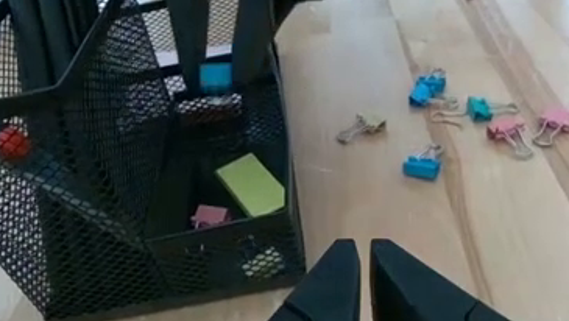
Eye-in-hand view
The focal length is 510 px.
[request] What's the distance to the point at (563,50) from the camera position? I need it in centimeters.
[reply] around 28.4 cm
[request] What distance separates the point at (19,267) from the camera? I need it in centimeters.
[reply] around 18.0 cm
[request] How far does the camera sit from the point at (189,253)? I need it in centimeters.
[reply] around 18.3 cm
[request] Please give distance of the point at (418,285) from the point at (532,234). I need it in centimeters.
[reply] around 13.2 cm
